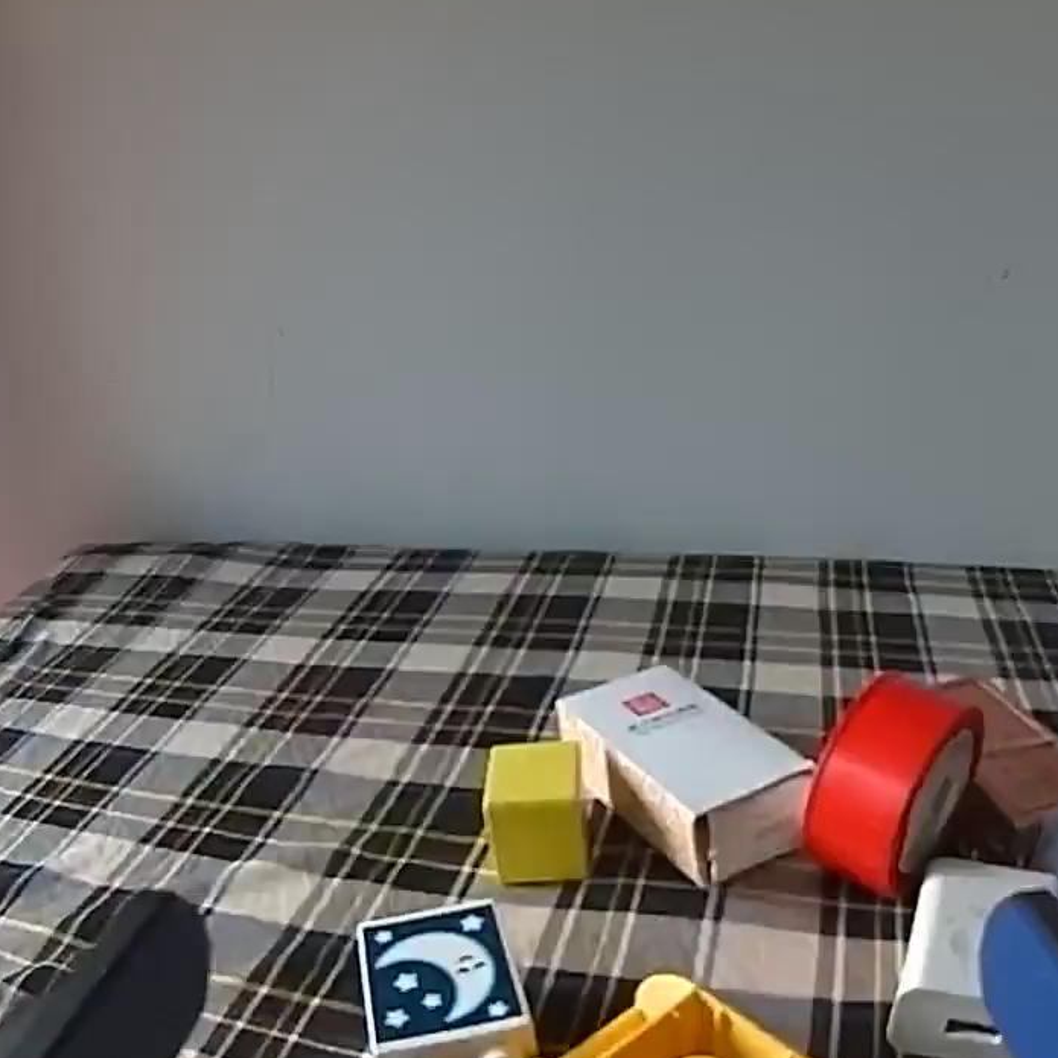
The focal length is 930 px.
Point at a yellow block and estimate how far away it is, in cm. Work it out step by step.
Position in the image: (529, 778)
Edge pixels: (530, 742), (539, 882)
Span in the image = √((539 - 530)² + (882 - 742)²) = 140 px
True span ≈ 3.8 cm
Depth = focal length · true span / span in the image = 930 · 3.8 / 140 = 25.2 cm
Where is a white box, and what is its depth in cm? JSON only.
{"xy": [681, 764], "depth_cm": 24.6}
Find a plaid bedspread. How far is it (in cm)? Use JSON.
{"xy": [250, 731], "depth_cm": 32.6}
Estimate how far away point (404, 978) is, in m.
0.179
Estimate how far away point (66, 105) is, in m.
0.422
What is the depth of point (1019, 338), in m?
0.385
